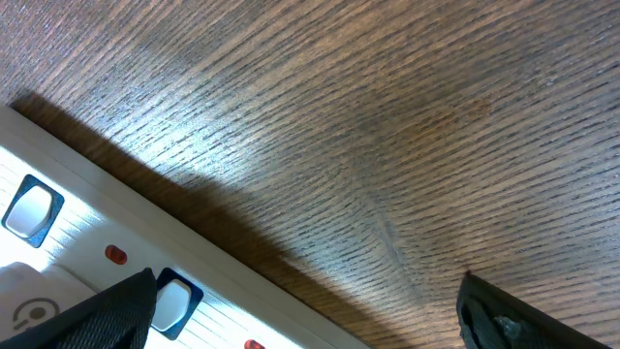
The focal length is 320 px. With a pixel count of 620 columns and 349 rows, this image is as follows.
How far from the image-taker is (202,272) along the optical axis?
0.10 m

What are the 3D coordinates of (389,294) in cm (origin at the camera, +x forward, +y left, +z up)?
(10.4, -2.7, -4.0)

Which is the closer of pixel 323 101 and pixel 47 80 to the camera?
pixel 323 101

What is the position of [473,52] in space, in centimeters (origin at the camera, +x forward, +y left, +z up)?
(7.4, -4.0, 2.9)

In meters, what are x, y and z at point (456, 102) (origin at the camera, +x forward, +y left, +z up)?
(0.079, -0.038, 0.018)

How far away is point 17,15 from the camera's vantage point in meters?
0.10

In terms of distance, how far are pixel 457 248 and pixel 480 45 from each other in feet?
0.18

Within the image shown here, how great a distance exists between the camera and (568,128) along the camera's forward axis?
75 millimetres

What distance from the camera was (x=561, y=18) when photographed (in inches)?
2.68

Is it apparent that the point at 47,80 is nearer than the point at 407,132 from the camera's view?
No

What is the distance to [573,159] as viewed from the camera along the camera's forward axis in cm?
7.7

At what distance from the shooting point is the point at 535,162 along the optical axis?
79mm

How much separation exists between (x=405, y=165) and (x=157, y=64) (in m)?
0.08

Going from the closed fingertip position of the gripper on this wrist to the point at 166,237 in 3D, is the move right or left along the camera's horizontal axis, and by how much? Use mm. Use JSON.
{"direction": "left", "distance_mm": 46}

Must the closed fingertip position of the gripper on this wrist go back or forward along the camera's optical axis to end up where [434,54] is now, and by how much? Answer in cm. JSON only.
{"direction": "back", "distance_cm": 1.8}

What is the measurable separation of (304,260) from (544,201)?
2.83 inches

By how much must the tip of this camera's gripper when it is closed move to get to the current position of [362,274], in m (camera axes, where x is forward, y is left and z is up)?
(0.009, -0.019, 0.001)

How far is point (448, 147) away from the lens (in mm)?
83

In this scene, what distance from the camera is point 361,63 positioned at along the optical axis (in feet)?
0.27

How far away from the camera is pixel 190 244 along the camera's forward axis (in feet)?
0.34

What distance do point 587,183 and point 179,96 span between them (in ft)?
0.38

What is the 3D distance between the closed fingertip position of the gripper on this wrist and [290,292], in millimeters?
21

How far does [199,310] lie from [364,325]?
0.06 meters

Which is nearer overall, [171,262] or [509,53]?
[509,53]
